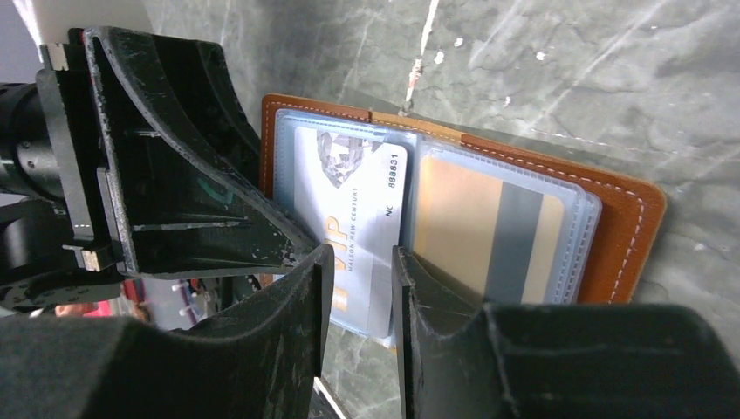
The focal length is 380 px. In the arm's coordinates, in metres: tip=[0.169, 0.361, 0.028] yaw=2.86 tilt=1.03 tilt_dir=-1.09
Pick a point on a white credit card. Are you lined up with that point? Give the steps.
White credit card: pixel (350, 168)
Going straight down, the gripper lands at: (374, 251)
Error right in the image ≈ -0.009 m
Error up in the image ≈ 0.033 m
Image right, in the arm's axes = (cos(yaw), sin(yaw)) = (cos(2.86), sin(2.86)) = (-0.961, 0.278)
Image up, in the arm's axes = (-sin(yaw), cos(yaw)) = (-0.278, -0.961)
Move = error right × image right + error up × image up = -0.009 × (-0.961, 0.278) + 0.033 × (-0.278, -0.961) = (-0.001, -0.034) m
Target = tip + move = (0.169, 0.361) + (-0.001, -0.034) = (0.168, 0.327) m
Length of the move = √((-0.001)² + (-0.034)²) = 0.034 m
Lined up (within 0.02 m)? 0.034 ≥ 0.02, so no
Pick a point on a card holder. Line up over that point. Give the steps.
Card holder: pixel (630, 198)
Going straight down, the gripper lands at: (374, 251)
Error right in the image ≈ 0.085 m
Error up in the image ≈ 0.032 m
Image right, in the arm's axes = (cos(yaw), sin(yaw)) = (cos(2.86), sin(2.86)) = (-0.961, 0.278)
Image up, in the arm's axes = (-sin(yaw), cos(yaw)) = (-0.278, -0.961)
Move = error right × image right + error up × image up = 0.085 × (-0.961, 0.278) + 0.032 × (-0.278, -0.961) = (-0.091, -0.007) m
Target = tip + move = (0.169, 0.361) + (-0.091, -0.007) = (0.078, 0.354) m
Length of the move = √((-0.091)² + (-0.007)²) = 0.091 m
Lined up before the move (within 0.02 m)? 0.091 ≥ 0.02, so no
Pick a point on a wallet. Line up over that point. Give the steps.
Wallet: pixel (589, 207)
Going straight down, the gripper lands at: (374, 251)
Error right in the image ≈ 0.077 m
Error up in the image ≈ 0.030 m
Image right, in the arm's axes = (cos(yaw), sin(yaw)) = (cos(2.86), sin(2.86)) = (-0.961, 0.278)
Image up, in the arm's axes = (-sin(yaw), cos(yaw)) = (-0.278, -0.961)
Move = error right × image right + error up × image up = 0.077 × (-0.961, 0.278) + 0.030 × (-0.278, -0.961) = (-0.082, -0.007) m
Target = tip + move = (0.169, 0.361) + (-0.082, -0.007) = (0.087, 0.354) m
Length of the move = √((-0.082)² + (-0.007)²) = 0.082 m
Lined up before the move (within 0.02 m)? 0.082 ≥ 0.02, so no
